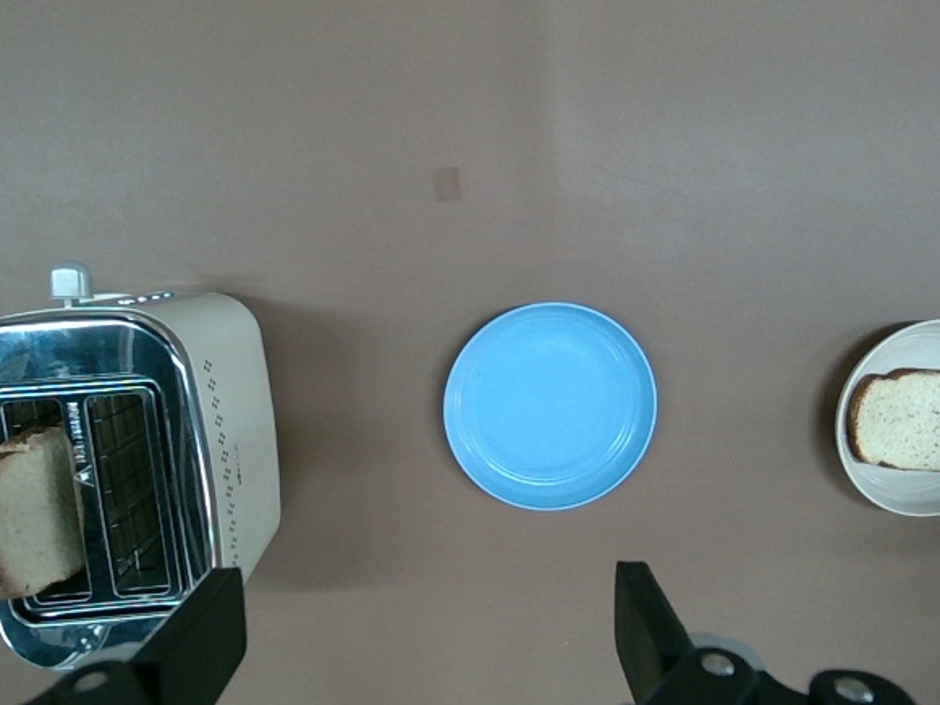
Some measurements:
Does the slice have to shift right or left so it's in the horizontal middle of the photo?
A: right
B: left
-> B
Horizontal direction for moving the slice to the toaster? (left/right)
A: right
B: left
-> B
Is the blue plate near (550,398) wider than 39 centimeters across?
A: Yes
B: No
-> B
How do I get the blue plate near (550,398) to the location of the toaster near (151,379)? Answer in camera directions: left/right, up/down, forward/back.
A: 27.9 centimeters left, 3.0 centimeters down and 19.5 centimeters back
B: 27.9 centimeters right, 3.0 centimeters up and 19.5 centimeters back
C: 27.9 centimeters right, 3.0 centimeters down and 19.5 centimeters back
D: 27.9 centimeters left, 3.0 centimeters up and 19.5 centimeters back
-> D
